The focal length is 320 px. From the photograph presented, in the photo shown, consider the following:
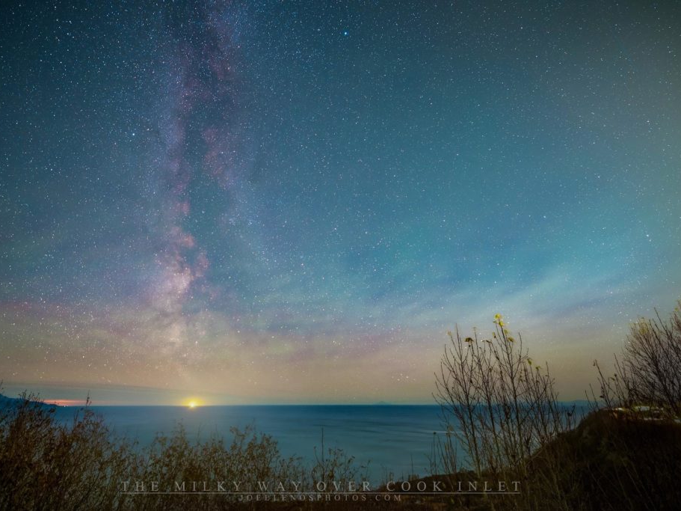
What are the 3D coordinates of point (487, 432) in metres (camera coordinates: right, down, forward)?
(2.82, 3.48, 6.44)

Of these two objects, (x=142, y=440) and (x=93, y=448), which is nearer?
(x=93, y=448)

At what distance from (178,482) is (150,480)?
2.01 feet

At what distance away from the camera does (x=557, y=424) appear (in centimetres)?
627

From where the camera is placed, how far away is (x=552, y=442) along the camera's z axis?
21.0ft

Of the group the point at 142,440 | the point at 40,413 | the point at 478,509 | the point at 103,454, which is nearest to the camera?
the point at 40,413

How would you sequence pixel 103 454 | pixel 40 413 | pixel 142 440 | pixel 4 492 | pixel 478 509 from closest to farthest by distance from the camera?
1. pixel 4 492
2. pixel 40 413
3. pixel 103 454
4. pixel 478 509
5. pixel 142 440

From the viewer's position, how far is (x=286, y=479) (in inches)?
351

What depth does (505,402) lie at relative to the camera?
645 cm

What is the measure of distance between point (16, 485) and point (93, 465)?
1.48m

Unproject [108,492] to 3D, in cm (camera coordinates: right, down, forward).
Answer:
(-486, 497, 646)

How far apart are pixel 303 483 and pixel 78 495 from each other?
505 centimetres

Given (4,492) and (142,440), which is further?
(142,440)

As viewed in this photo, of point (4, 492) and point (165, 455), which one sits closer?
point (4, 492)

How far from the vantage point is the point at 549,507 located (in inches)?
225

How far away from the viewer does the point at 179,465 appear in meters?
7.59

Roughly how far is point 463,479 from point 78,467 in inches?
454

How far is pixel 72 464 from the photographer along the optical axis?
19.3 ft

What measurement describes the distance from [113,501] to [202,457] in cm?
205

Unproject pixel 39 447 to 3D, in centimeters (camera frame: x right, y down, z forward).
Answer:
(-557, 358, 566)

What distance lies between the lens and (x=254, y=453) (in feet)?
28.7

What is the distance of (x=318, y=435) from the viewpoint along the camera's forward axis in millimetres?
77412

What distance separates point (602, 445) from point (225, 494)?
11.2 metres
